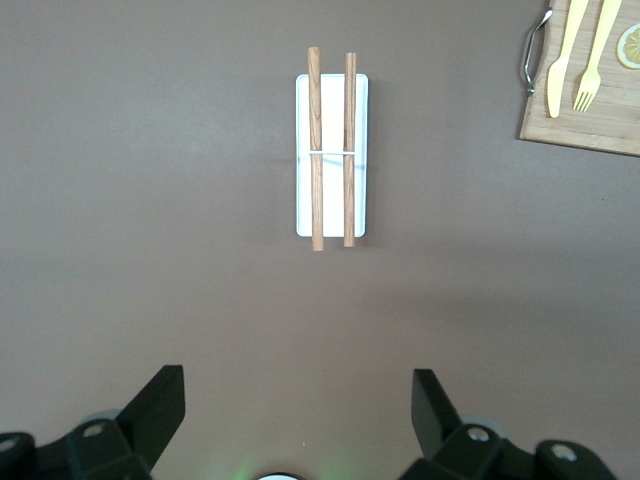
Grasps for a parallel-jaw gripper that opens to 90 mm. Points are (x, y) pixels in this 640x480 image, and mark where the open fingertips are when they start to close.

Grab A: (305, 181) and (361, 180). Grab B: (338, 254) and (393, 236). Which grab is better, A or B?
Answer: A

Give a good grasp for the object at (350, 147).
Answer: [[336, 136], [336, 170]]

